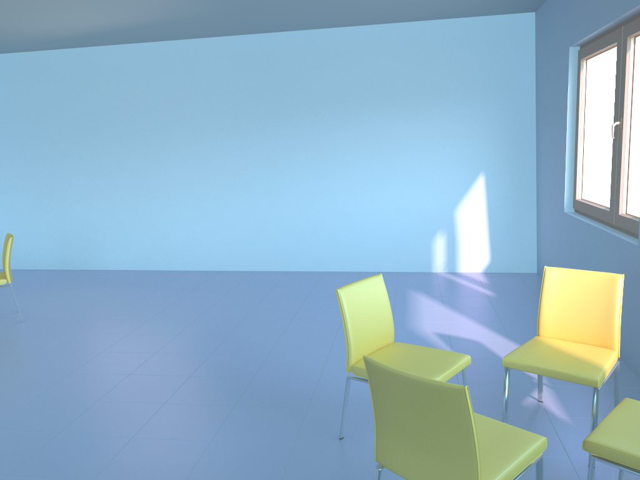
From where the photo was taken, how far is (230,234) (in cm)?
605

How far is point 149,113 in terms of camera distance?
19.8 feet

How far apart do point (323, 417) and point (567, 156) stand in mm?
2949

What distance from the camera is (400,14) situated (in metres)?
5.21

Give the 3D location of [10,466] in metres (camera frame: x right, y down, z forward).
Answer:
(-1.34, 0.99, 2.41)

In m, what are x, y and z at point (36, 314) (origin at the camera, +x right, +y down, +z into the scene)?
(-2.42, 0.64, 4.73)

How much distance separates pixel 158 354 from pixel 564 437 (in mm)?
2477

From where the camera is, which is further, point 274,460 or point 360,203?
point 360,203

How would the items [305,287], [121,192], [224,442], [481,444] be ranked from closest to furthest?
[481,444], [224,442], [305,287], [121,192]

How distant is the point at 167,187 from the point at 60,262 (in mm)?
1692

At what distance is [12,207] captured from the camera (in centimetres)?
658

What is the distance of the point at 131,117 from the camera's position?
606 cm

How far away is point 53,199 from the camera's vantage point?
21.1 ft

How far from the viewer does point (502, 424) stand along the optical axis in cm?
185

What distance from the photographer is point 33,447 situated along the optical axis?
101 inches

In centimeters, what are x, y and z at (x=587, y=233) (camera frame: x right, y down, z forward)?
(186, -5, 385)

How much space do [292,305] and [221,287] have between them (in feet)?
3.32

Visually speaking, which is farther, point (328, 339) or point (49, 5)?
point (49, 5)

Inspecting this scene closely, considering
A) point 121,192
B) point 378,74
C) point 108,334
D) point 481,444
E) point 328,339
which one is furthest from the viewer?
point 121,192

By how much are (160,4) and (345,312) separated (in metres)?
3.36

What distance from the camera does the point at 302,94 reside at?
5744 mm

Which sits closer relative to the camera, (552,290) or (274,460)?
(274,460)

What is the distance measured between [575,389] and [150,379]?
93.3 inches
